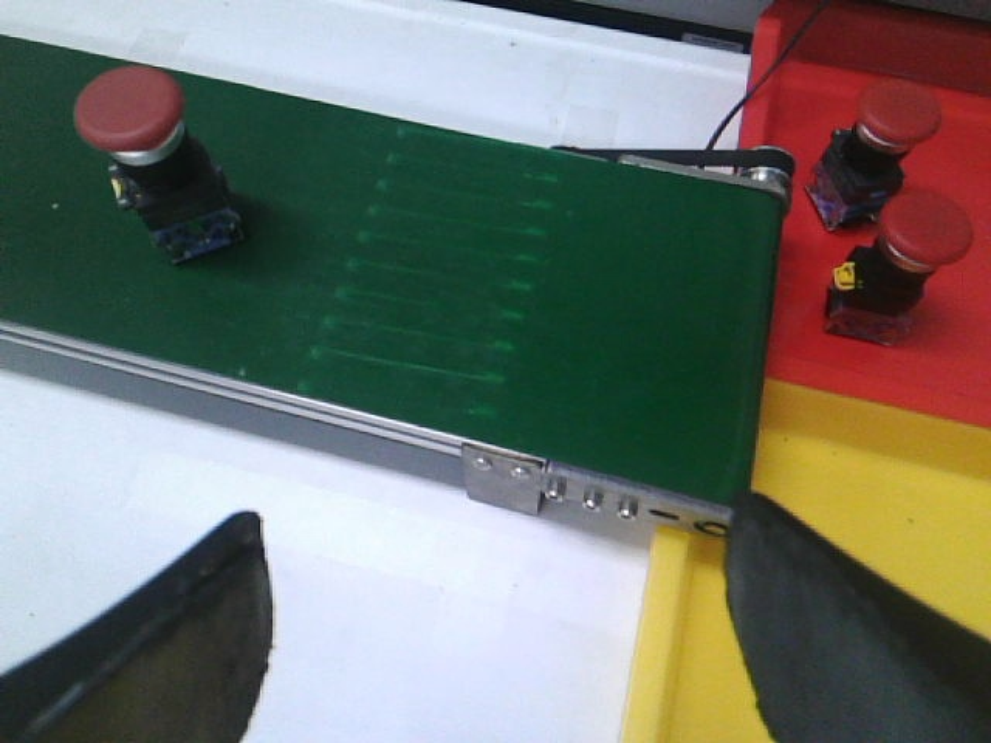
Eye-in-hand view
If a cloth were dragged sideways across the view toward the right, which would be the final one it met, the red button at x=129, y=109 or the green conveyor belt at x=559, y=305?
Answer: the green conveyor belt
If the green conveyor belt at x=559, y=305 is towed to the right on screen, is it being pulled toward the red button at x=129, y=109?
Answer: no
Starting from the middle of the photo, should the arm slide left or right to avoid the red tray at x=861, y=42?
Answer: left
